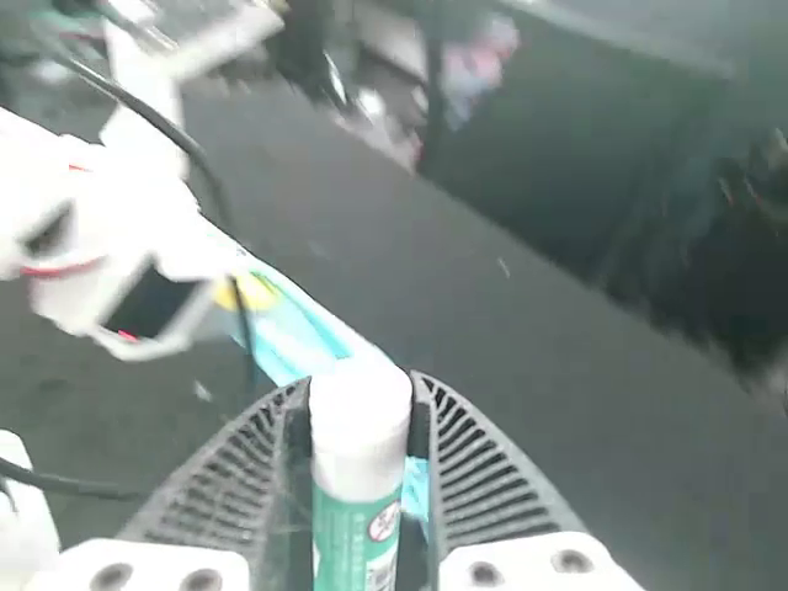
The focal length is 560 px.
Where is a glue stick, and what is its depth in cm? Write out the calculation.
Pixel: (360, 403)
Opposite edges: (313, 474), (403, 474)
Apparent size = 403 − 313 = 90 px
Actual size ≈ 1.9 cm
Distance = focal length × actual size ÷ apparent size = 560 × 1.9 ÷ 90 = 11.8 cm
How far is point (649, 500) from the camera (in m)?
0.372
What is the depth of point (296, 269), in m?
0.491
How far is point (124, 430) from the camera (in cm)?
35.8
